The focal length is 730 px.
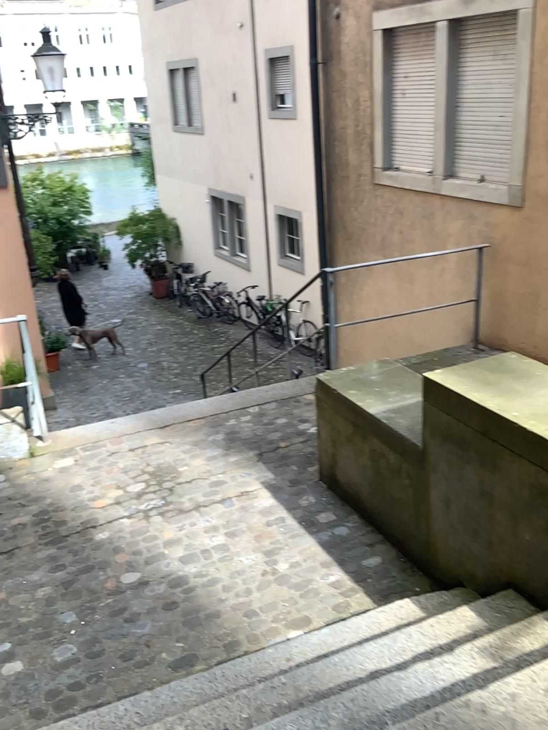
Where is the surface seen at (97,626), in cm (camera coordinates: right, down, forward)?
(-77, 113, 319)

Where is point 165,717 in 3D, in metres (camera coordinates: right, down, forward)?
(-0.35, 1.14, 2.37)

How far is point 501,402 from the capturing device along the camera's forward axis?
2724mm

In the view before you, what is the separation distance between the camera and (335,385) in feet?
12.8

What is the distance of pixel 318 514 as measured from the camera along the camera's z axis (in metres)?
3.91

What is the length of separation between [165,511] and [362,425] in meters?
1.26

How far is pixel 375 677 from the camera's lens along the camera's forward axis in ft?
7.46

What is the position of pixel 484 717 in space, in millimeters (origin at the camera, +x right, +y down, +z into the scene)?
(537, 900, 1864)

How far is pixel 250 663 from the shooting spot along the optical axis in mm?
2757

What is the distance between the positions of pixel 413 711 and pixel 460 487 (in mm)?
1159

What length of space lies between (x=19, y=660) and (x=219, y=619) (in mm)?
830

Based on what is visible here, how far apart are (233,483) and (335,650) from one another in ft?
5.79

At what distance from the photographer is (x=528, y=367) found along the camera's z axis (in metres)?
3.02

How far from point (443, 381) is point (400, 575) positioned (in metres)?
1.00

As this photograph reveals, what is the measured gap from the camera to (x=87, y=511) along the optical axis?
4.09 meters

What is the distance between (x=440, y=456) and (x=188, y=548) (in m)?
1.42

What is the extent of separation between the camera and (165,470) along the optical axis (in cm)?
450

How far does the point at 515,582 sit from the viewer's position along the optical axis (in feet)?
9.24
